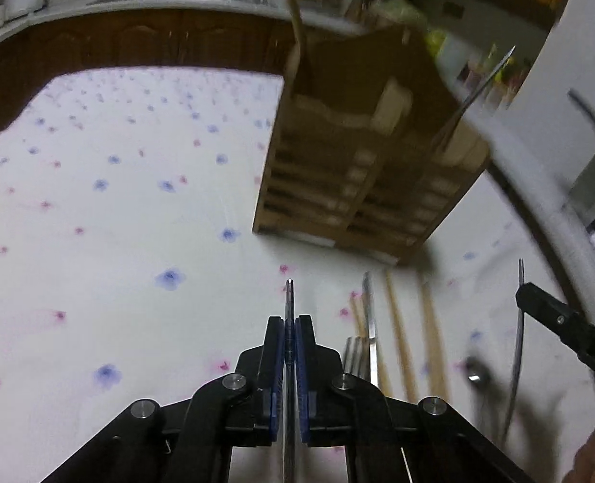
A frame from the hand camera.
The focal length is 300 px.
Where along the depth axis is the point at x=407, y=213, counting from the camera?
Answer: Roughly 214 millimetres.
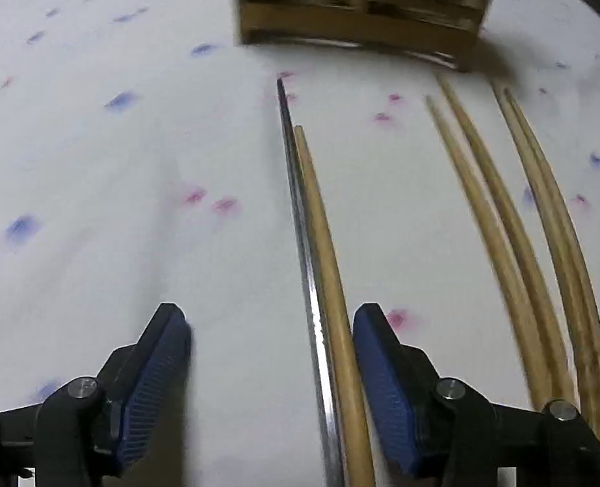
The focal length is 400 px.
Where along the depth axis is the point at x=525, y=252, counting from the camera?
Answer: Roughly 146 millimetres.
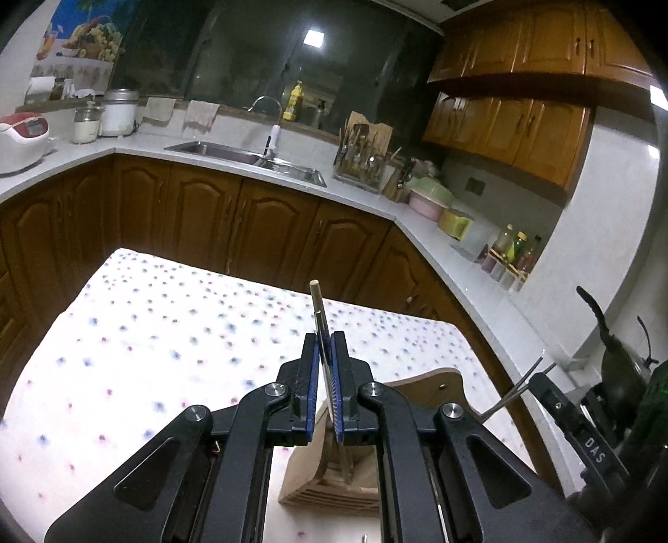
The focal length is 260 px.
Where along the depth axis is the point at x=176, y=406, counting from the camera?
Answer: Roughly 217 millimetres.
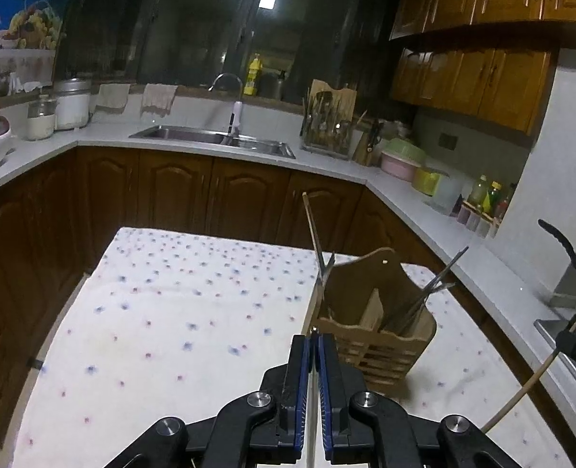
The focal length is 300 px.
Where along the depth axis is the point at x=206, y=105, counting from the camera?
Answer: Roughly 1614 millimetres.
